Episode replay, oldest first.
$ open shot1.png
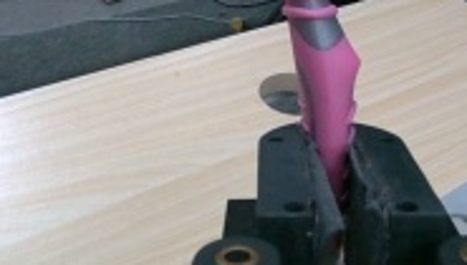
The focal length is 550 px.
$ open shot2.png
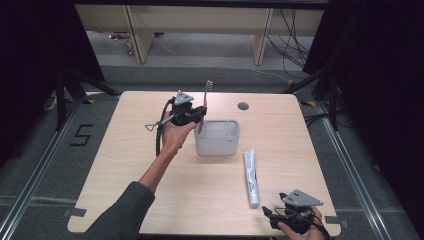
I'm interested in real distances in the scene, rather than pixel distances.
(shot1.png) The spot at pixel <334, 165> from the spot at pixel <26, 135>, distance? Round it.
about 29 cm

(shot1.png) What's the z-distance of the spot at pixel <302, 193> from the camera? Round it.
about 8 cm

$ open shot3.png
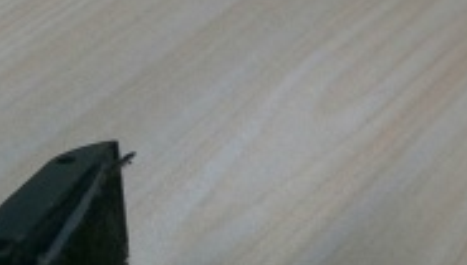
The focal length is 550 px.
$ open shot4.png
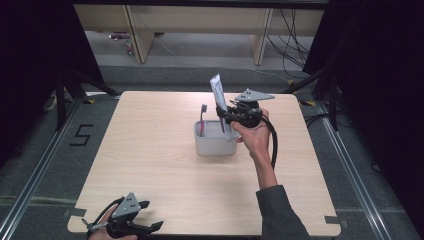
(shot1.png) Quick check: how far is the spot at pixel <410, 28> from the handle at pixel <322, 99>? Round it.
about 42 cm

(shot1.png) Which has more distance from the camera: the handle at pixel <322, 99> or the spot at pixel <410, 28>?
the spot at pixel <410, 28>

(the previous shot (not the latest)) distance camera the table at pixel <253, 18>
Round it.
about 17 cm

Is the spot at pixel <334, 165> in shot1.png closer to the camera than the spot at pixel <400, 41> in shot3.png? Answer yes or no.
yes

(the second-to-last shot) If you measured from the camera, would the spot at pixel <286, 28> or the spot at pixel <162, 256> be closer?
the spot at pixel <162, 256>

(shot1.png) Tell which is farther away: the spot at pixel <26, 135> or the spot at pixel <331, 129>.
the spot at pixel <26, 135>

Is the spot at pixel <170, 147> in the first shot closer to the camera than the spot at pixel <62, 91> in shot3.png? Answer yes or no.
no

